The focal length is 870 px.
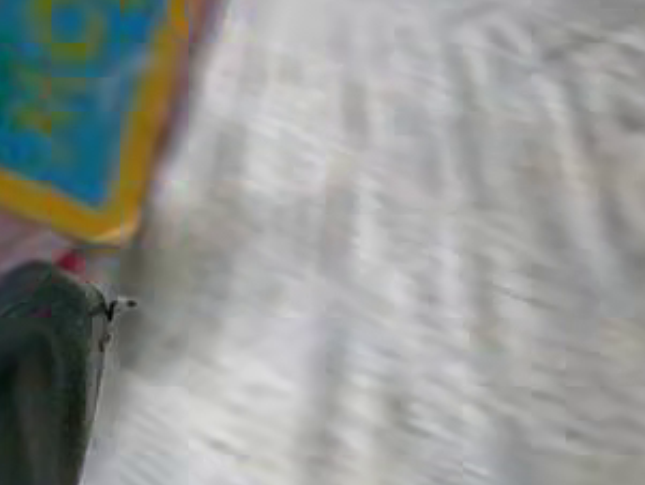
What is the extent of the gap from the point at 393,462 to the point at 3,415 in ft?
0.956

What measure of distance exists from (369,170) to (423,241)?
0.077m

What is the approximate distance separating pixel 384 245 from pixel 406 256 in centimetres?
1.5

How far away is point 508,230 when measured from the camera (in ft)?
1.581

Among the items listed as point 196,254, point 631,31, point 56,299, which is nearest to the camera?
point 56,299

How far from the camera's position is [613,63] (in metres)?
0.661

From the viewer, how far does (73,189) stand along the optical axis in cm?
33.7

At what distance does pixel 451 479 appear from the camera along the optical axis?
34.0cm

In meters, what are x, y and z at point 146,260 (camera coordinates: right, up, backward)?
(-0.091, -0.010, -0.452)

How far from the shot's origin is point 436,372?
0.389 metres

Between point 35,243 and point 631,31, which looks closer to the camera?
point 35,243

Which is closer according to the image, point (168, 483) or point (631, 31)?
point (168, 483)

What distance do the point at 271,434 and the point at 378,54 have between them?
384 millimetres

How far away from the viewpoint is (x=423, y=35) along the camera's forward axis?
696 millimetres

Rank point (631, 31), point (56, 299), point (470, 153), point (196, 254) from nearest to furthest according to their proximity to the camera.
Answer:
1. point (56, 299)
2. point (196, 254)
3. point (470, 153)
4. point (631, 31)

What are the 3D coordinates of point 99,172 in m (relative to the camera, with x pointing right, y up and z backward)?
(-0.088, 0.027, -0.347)

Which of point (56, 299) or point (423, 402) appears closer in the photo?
point (56, 299)

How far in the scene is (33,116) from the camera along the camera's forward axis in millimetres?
327

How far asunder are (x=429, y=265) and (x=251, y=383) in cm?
12.5

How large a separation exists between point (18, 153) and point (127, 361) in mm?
112

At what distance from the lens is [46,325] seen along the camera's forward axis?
0.082 m

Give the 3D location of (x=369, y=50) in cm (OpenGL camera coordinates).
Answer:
(3.6, 14.5, -67.1)

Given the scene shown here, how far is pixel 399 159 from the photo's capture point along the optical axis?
0.540m
